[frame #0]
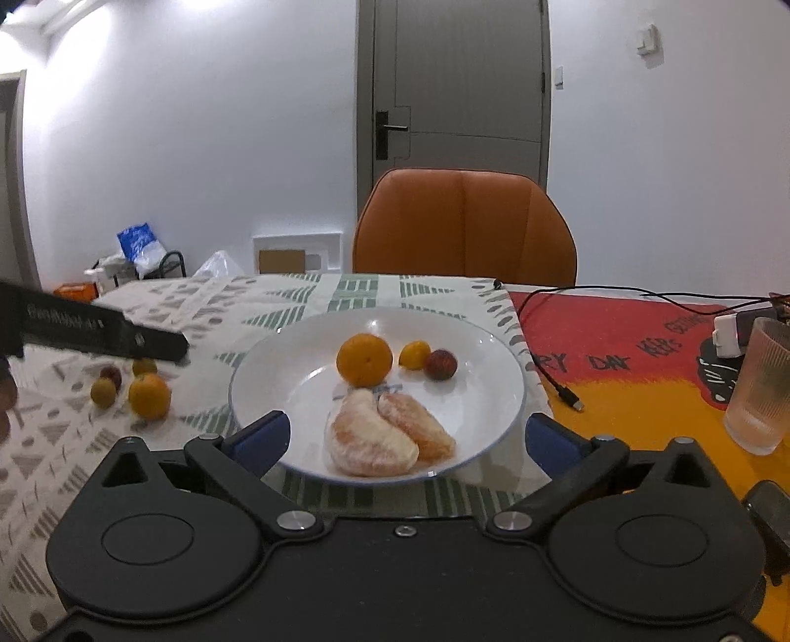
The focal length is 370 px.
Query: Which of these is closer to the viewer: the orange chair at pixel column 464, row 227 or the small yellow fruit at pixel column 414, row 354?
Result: The small yellow fruit
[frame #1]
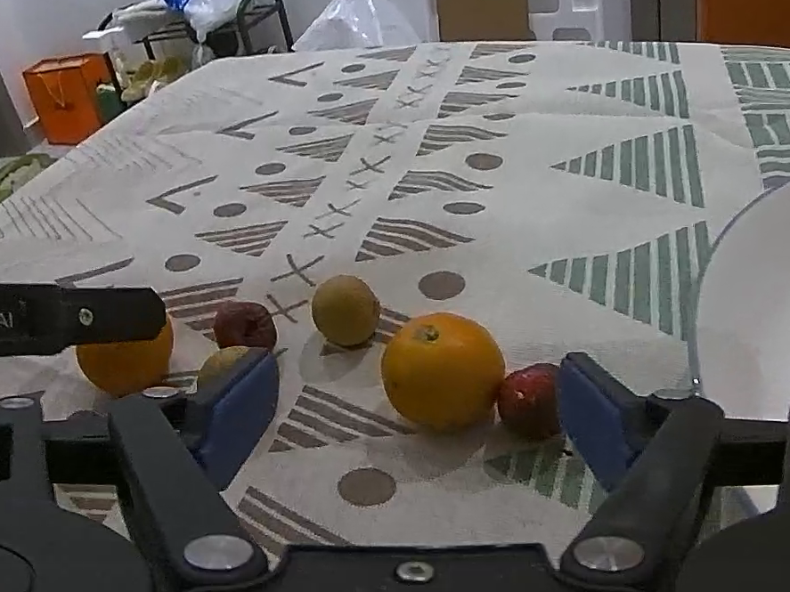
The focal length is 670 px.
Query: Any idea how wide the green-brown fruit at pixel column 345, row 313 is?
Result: 1.0 inches
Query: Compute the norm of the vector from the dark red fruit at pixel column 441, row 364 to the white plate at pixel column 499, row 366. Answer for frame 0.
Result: 1.9 inches
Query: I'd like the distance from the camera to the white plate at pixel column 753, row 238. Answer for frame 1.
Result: 8.2 inches
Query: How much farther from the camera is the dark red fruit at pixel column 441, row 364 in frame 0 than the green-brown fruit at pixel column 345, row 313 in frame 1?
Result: 2.1 inches
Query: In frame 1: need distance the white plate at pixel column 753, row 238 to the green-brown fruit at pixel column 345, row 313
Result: 5.8 inches
